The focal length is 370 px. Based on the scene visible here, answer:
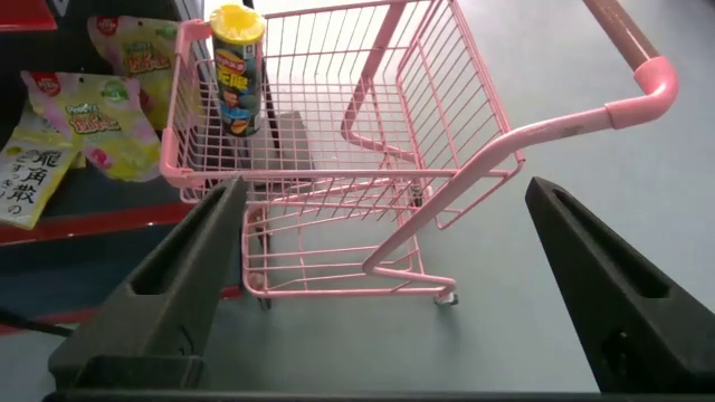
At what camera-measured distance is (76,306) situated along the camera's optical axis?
96.6 centimetres

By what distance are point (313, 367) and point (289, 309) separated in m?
0.182

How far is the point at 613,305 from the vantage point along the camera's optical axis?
3.04 inches

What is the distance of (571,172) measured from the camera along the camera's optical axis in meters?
1.521

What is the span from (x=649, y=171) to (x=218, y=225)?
196.0cm

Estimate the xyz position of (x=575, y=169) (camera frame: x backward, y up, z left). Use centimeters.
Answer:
(-153.2, 13.8, -92.0)

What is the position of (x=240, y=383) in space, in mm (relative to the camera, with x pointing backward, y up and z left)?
(-1028, -506, 318)

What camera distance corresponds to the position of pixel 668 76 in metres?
0.375

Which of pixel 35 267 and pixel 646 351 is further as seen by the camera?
pixel 35 267

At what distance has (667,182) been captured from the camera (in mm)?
1549

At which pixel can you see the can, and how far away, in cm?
(238, 68), 51.7 cm

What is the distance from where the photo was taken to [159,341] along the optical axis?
0.068m

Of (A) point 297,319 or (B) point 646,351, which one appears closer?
(B) point 646,351

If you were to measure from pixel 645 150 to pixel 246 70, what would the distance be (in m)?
1.802

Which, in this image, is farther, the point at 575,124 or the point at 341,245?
the point at 341,245

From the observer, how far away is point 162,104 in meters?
0.701

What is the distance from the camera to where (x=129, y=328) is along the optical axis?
0.217 ft

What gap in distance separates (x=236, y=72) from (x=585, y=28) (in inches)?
87.88
